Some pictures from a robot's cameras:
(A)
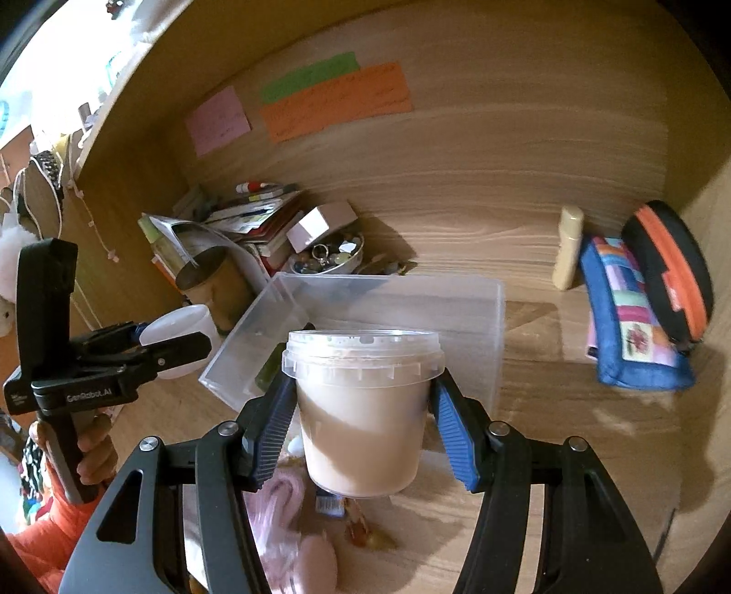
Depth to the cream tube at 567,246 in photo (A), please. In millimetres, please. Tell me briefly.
Close to 242 mm.
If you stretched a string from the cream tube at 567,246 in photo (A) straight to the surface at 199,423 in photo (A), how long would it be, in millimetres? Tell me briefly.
Somewhere around 482 mm.
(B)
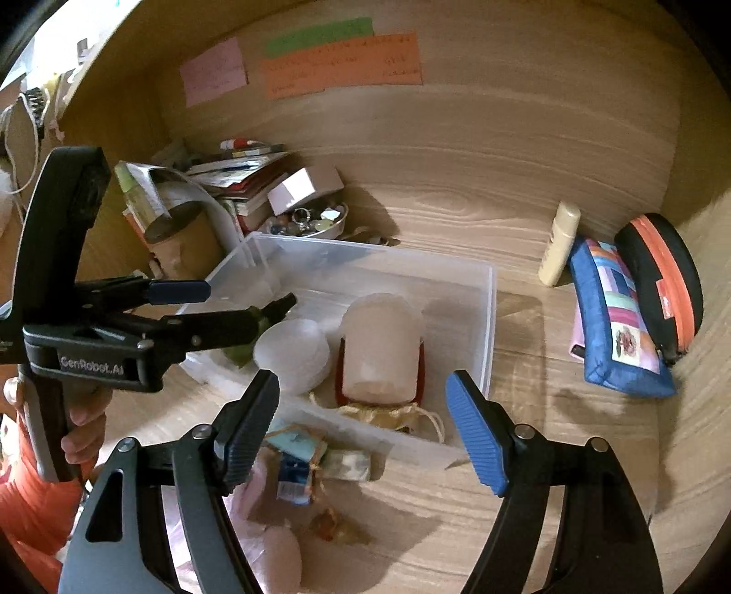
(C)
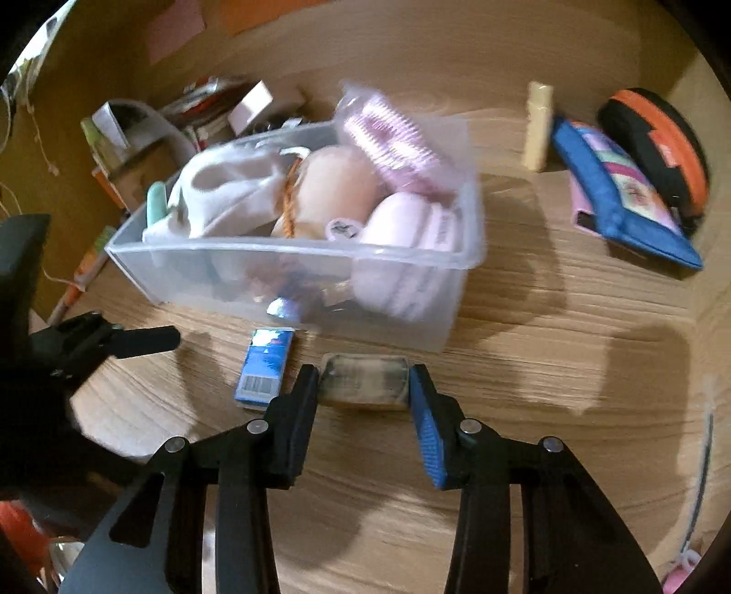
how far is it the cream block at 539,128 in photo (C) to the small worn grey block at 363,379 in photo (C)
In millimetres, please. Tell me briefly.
Close to 285 mm.
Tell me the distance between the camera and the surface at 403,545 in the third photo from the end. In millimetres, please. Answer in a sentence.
Its depth is about 157 mm.
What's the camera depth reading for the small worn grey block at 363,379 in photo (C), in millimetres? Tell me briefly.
Estimated at 121 mm.
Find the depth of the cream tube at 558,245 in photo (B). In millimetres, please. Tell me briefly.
246 mm.
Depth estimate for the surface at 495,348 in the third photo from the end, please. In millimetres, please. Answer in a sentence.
It's about 187 mm away.
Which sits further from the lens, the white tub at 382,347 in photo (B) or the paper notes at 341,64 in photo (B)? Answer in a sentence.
I'd go with the paper notes.
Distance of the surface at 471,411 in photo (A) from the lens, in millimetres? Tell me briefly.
Roughly 84 mm from the viewpoint.
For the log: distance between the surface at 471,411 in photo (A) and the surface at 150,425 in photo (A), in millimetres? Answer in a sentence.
It's about 444 mm.
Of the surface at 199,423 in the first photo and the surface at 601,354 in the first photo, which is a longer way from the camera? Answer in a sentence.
It's the surface at 199,423 in the first photo.
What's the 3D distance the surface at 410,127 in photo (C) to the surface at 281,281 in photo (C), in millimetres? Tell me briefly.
About 95 mm, straight-line.
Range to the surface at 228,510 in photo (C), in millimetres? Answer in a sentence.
The surface at 228,510 in photo (C) sits about 45 mm away.
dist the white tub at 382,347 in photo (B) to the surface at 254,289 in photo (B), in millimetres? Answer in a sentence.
I'd say 187 mm.
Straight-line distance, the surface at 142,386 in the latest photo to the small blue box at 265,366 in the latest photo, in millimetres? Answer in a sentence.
That's roughly 118 mm.
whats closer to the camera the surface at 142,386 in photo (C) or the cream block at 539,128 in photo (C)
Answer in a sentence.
The surface at 142,386 in photo (C) is nearer.
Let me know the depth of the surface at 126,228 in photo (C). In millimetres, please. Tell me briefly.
Maybe 168 mm.
